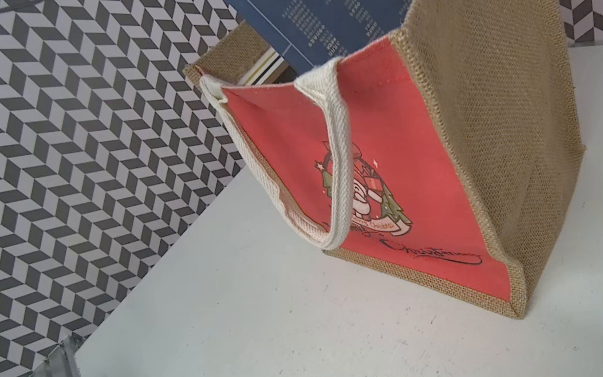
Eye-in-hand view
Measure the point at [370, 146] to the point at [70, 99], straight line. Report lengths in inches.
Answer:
approximately 22.0 in
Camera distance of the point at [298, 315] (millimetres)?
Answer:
approximately 422 mm
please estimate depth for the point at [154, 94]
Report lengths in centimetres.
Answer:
approximately 70.0 cm
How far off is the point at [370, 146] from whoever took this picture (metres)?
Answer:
approximately 0.247 m
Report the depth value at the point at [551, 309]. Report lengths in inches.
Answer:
approximately 10.9 in
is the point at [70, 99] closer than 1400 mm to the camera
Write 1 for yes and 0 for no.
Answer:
1
